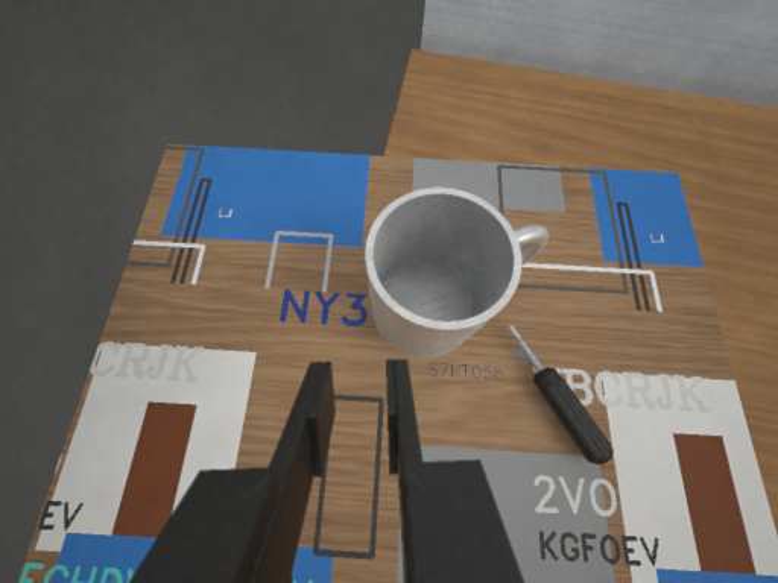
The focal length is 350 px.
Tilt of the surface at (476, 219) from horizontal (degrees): 90
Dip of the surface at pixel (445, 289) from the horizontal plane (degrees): 0
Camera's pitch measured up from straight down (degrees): 20
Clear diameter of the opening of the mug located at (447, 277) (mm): 71
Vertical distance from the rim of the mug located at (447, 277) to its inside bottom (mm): 83
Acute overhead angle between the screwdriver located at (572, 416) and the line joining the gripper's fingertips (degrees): 62
